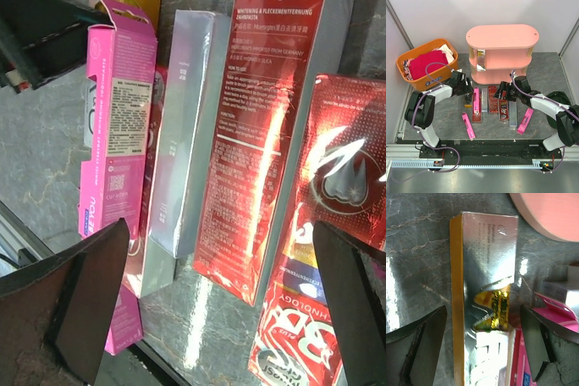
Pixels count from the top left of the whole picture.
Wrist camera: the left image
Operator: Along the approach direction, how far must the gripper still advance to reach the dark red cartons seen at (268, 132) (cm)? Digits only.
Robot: 6.2
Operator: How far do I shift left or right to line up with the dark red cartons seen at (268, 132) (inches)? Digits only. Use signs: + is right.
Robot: 1.1
